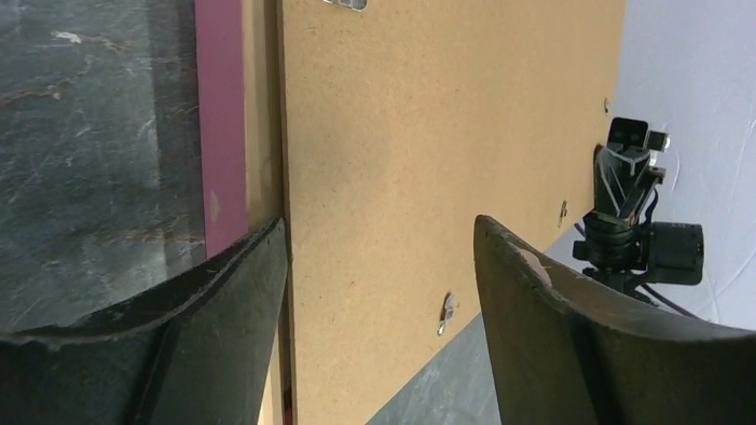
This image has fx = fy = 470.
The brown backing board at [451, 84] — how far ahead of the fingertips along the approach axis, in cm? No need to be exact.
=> 9 cm.
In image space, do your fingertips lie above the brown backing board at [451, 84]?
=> No.
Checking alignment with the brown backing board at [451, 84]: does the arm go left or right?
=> Right.
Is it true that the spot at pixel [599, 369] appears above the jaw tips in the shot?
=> No.
